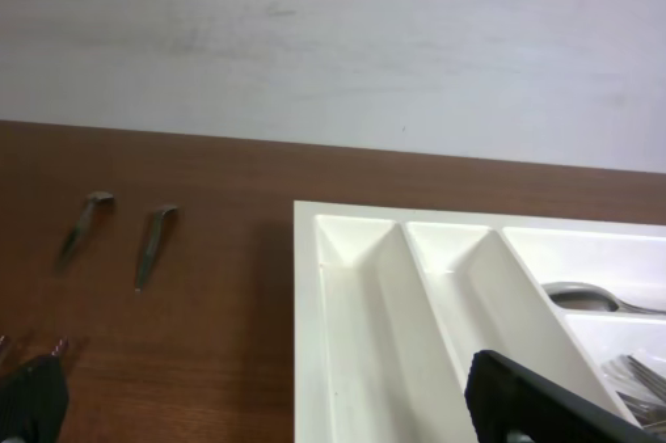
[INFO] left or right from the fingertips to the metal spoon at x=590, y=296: Right.
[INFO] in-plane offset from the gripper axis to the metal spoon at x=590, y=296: Right 278 mm; down 143 mm.
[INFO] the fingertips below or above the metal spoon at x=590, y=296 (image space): Below.
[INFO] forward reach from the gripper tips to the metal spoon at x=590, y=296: 231 mm.
